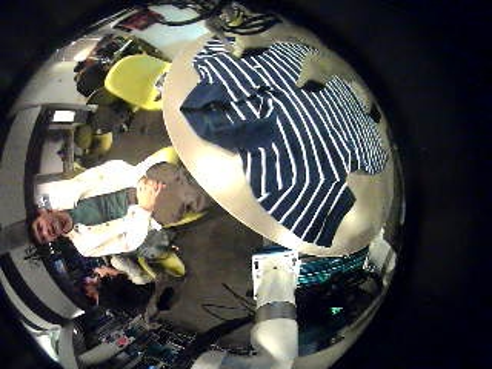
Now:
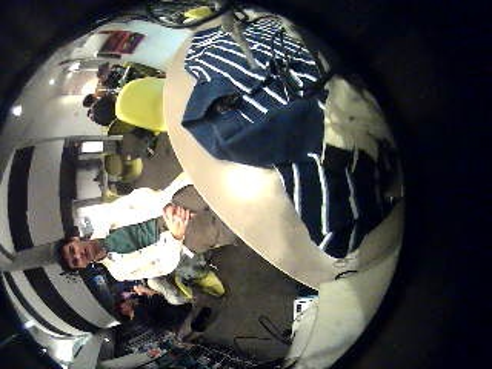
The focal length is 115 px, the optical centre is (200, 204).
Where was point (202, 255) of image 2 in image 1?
[165, 235]
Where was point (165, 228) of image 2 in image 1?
[135, 200]
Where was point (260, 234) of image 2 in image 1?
[226, 193]
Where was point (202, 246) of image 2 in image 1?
[171, 219]
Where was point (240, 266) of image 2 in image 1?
[201, 247]
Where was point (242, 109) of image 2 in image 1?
[227, 111]
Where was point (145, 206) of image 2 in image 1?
[118, 179]
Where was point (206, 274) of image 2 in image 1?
[169, 255]
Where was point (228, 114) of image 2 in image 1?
[217, 111]
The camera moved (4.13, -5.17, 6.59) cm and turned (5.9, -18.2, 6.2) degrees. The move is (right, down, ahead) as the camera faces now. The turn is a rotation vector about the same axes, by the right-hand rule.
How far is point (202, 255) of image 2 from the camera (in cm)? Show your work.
Same point in image 1: (165, 235)
Lens distortion: small
With the camera's turn undone = (165, 235) rotated by (-5.9, 18.2, -6.2) degrees = (206, 248)
Disparity in y = 248 - 255 = -7 px, too small to triangulate
Depth by eye: about 111.3 cm
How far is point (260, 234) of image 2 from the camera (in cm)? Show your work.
Same point in image 1: (226, 193)
Lens distortion: too large to triangulate
Depth by eye: about 14.7 cm
